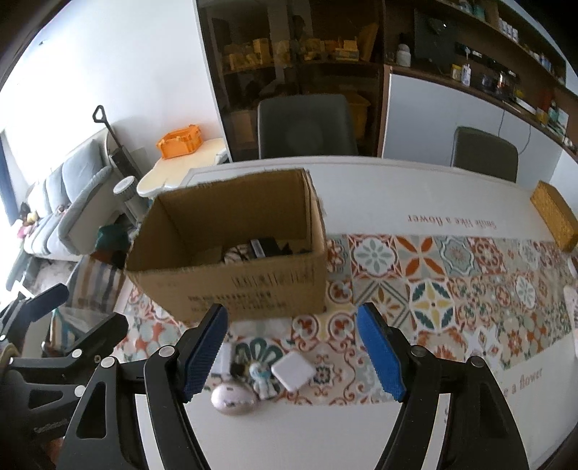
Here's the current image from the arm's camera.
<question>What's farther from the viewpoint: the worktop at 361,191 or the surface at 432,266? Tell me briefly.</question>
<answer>My answer is the worktop at 361,191.</answer>
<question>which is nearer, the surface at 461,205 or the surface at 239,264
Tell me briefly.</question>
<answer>The surface at 239,264 is nearer the lens.</answer>
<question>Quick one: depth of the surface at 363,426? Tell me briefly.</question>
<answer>The depth is 209 millimetres.</answer>
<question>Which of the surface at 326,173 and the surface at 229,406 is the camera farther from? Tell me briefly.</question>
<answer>I'd go with the surface at 326,173.</answer>
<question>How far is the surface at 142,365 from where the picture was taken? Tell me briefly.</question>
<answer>The camera is 67 millimetres from the surface at 142,365.</answer>
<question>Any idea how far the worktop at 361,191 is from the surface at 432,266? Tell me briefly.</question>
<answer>Somewhere around 239 millimetres.</answer>
